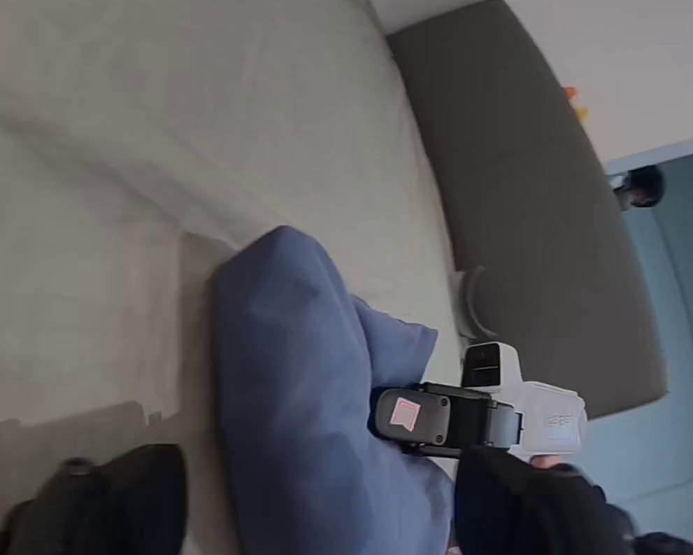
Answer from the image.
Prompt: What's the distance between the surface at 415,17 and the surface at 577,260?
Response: approx 1131 mm

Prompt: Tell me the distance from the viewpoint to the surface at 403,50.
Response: The surface at 403,50 sits about 1332 mm away.

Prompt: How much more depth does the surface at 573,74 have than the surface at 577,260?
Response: About 180 mm.

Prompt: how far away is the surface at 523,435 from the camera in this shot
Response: Close to 281 mm.

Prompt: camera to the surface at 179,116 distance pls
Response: Looks like 142 mm.

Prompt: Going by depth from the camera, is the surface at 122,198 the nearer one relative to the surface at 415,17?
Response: Yes

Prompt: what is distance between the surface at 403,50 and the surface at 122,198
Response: I get 1503 mm.

